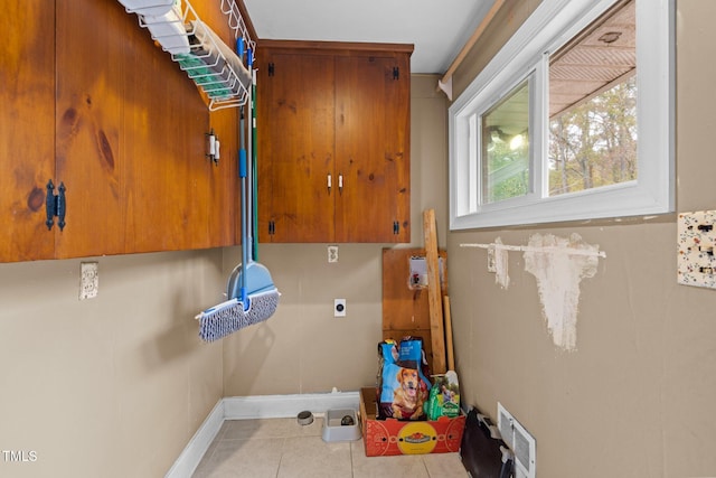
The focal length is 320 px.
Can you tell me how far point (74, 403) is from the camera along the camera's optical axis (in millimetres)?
929

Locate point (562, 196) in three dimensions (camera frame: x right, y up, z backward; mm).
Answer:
(693, 144, -1098)

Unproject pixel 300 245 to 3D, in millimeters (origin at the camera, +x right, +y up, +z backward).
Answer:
(-377, -44, -2119)

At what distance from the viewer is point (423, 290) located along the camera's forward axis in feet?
7.09

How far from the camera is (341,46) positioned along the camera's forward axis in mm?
1782

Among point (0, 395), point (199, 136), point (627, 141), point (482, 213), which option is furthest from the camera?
point (482, 213)

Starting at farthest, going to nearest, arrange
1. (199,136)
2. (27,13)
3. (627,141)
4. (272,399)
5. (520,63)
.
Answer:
(272,399) > (520,63) > (199,136) > (627,141) > (27,13)

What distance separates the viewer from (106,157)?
720 mm

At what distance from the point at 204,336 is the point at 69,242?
68 cm

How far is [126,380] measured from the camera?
3.76 ft

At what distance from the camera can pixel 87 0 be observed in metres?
0.67

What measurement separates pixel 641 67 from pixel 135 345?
1.76 m

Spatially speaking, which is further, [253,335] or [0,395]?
[253,335]

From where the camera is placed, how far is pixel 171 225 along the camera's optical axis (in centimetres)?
98

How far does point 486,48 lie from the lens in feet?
5.23

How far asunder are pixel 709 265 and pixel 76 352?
5.08ft

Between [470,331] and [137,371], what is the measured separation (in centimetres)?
156

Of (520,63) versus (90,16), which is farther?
(520,63)

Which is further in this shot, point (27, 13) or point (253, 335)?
point (253, 335)

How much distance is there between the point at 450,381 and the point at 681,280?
1.37 m

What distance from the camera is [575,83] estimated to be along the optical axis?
122 cm

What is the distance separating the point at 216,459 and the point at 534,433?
1502mm

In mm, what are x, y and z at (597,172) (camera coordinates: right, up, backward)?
(783, 215, -1056)
